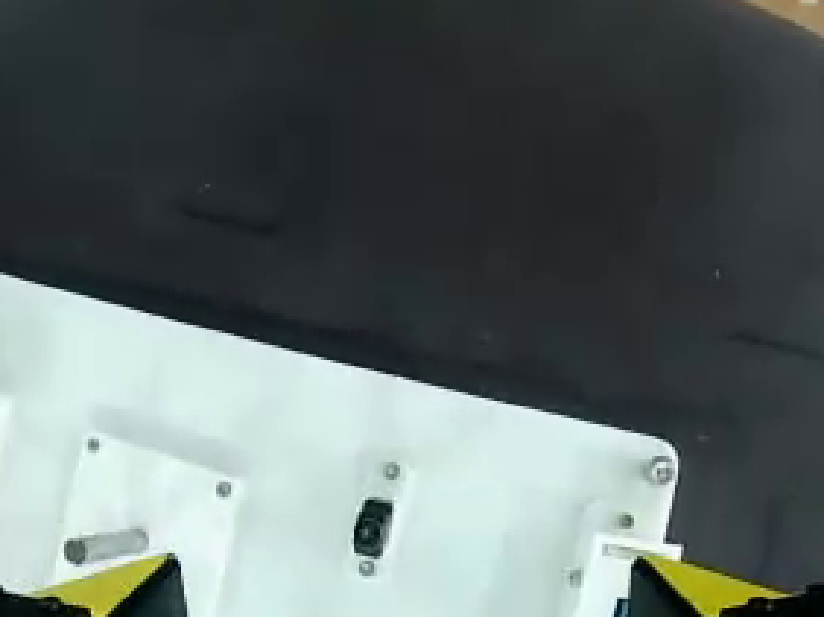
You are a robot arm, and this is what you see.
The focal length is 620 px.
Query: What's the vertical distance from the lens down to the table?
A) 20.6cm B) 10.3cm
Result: A
